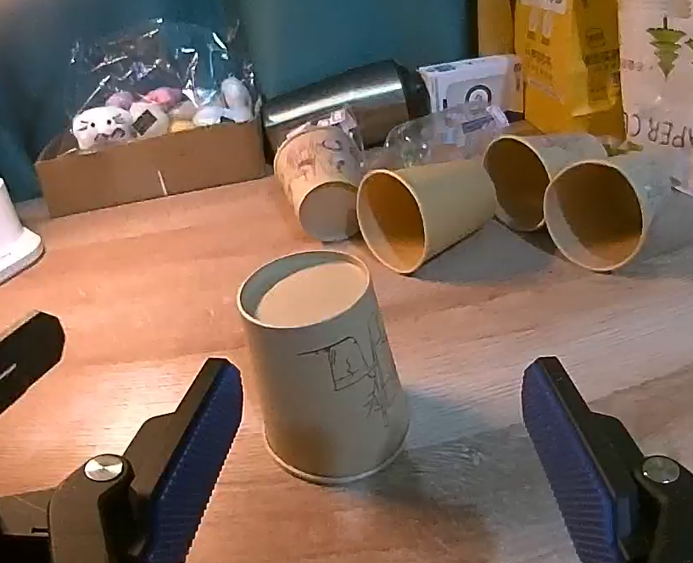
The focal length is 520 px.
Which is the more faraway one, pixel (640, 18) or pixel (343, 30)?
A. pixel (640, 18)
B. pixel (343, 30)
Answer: B
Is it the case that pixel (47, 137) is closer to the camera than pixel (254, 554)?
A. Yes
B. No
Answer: B
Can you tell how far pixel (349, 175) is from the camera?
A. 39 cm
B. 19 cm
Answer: A
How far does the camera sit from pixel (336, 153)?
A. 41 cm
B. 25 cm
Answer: A
